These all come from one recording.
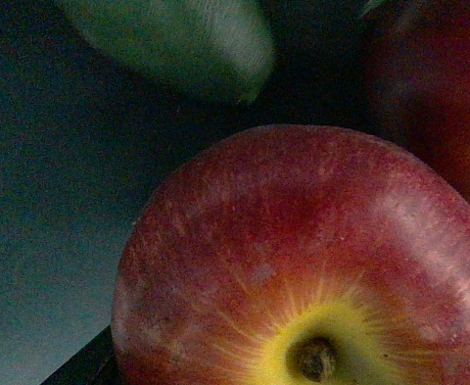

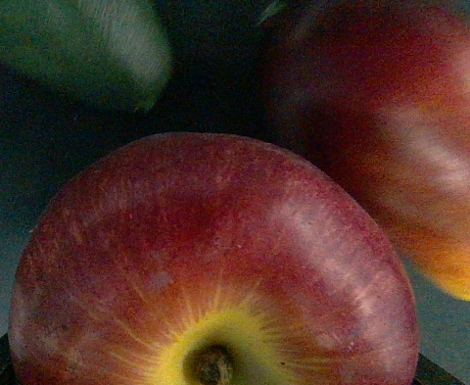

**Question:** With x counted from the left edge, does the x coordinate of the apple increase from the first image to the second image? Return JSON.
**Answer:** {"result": "no"}

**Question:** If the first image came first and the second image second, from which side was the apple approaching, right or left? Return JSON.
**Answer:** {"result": "right"}

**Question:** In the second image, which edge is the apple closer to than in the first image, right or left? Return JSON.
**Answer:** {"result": "left"}

